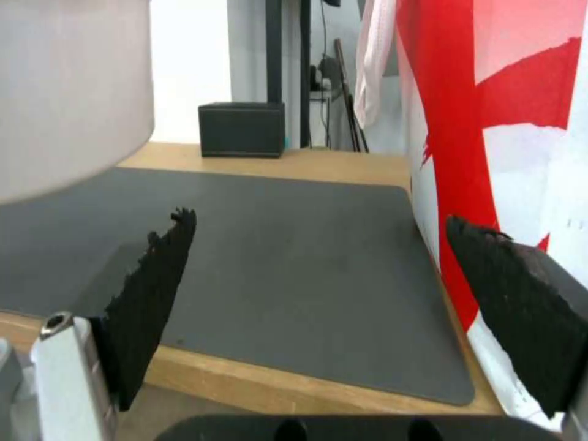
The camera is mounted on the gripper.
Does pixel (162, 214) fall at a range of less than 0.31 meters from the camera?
no
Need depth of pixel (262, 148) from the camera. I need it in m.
Around 0.742 meters.
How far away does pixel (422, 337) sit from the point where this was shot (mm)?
Looks like 254 millimeters.
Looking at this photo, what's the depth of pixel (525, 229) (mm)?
170 millimeters.
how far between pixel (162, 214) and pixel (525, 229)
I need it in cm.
Estimated: 46.3 centimeters.
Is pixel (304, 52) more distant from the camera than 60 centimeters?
yes
